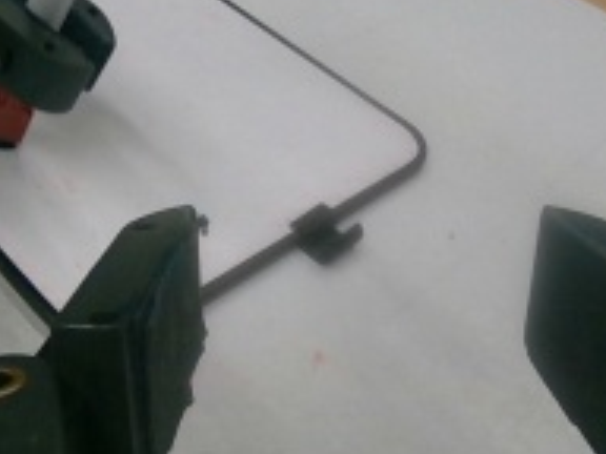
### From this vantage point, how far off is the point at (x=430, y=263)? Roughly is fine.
9 inches

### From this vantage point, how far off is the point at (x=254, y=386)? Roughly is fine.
7 inches

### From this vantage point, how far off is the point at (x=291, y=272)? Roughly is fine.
9 inches

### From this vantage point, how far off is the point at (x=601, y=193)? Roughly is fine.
11 inches

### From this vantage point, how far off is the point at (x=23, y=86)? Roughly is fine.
7 inches

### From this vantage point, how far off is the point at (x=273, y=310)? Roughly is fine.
8 inches

